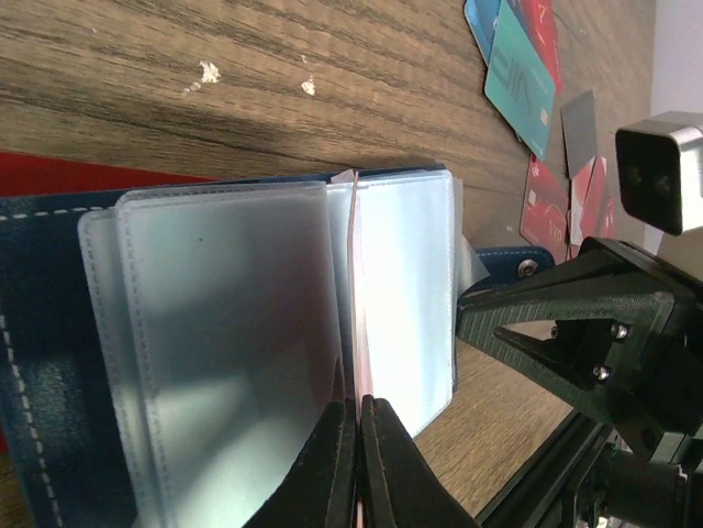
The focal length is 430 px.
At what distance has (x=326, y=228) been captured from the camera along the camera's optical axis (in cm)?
11.4

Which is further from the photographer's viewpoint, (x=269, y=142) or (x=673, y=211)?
(x=673, y=211)

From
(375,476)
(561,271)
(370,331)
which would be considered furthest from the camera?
(561,271)

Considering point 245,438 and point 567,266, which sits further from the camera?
point 567,266

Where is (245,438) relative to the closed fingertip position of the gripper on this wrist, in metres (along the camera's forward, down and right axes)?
(0.004, 0.005, -0.026)

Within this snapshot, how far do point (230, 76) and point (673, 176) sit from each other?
0.548 feet

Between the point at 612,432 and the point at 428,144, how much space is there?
1.353 ft

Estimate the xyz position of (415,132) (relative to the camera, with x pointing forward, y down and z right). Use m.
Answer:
(0.171, -0.054, 0.024)

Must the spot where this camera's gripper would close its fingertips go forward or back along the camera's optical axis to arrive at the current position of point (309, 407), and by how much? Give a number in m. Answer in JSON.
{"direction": "forward", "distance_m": 0.018}

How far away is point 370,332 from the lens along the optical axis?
0.137 m

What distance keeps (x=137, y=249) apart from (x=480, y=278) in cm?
14.9

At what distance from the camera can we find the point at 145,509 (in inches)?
3.38

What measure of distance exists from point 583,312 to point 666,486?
0.318 m

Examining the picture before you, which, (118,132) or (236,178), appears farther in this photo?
(236,178)

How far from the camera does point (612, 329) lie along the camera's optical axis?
175mm

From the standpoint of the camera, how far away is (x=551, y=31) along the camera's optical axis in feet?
0.918

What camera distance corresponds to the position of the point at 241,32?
11.0cm

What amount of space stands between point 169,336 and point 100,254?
0.020 m

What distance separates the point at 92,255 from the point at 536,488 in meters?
0.348

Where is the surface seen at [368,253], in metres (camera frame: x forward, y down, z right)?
(0.132, -0.004, 0.004)

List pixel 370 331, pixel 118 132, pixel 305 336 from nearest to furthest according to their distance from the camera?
pixel 118 132 < pixel 305 336 < pixel 370 331

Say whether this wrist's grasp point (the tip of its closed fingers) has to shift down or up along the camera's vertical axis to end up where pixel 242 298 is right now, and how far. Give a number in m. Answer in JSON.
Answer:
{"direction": "up", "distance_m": 0.028}

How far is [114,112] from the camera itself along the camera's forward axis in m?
0.089

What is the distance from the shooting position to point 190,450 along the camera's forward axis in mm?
89

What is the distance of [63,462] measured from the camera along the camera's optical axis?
0.081 m

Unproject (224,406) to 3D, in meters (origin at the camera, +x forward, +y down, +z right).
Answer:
(0.094, 0.030, -0.029)

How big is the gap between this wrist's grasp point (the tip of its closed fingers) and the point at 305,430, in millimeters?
24
